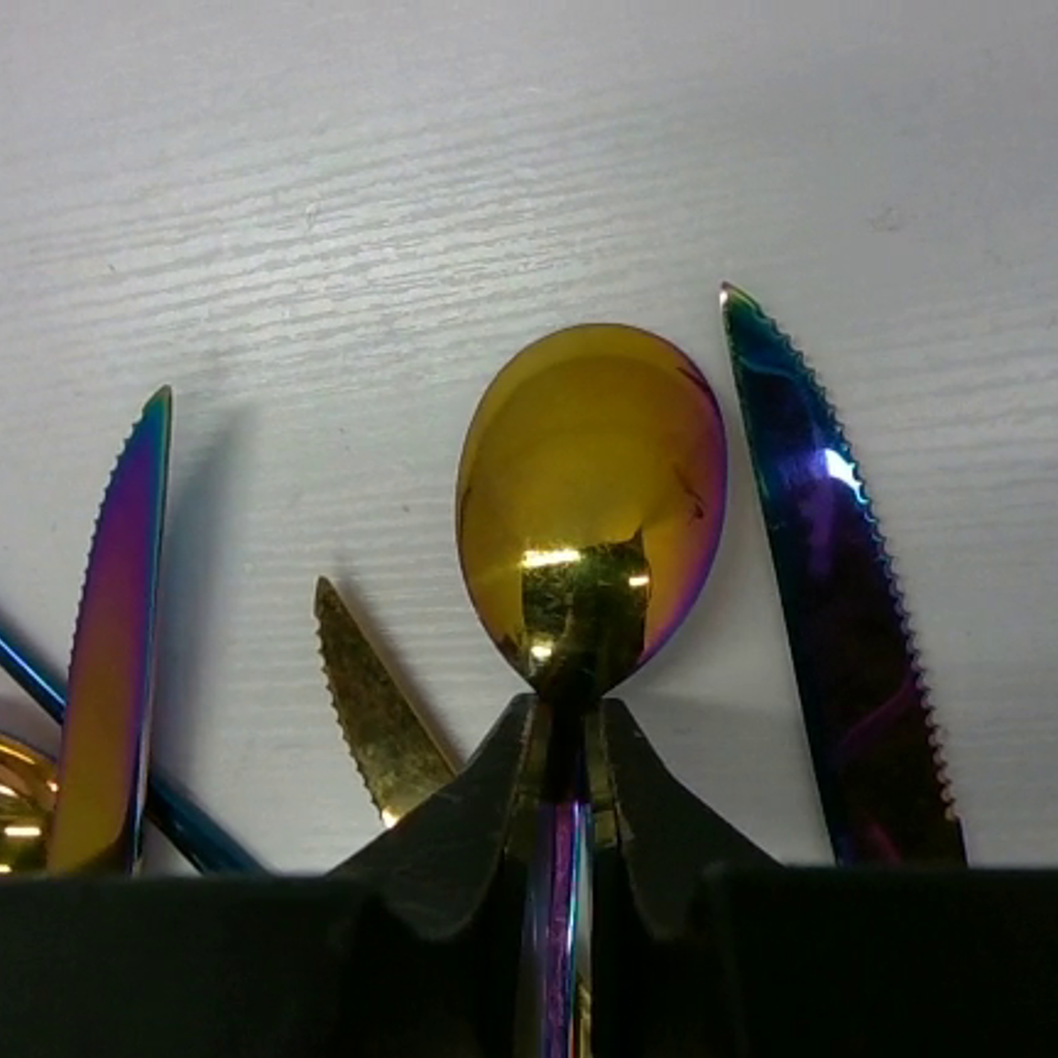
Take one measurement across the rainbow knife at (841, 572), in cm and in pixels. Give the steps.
Physical size ≈ 1.6 cm
Edge pixels: (780, 588), (890, 561)
Size in pixels = sqrt((890 - 780)^2 + (588 - 561)^2) = 113 px
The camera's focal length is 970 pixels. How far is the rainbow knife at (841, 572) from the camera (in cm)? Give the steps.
Distance = focal length * physical size / size in pixels = 970 * 1.6 / 113 = 13.7 cm
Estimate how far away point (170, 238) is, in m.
0.156
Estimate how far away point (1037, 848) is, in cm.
14.8
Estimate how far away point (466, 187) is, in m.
0.146
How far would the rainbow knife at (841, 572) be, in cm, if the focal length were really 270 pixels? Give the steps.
Distance = focal length * physical size / size in pixels = 270 * 1.6 / 113 = 3.8 cm
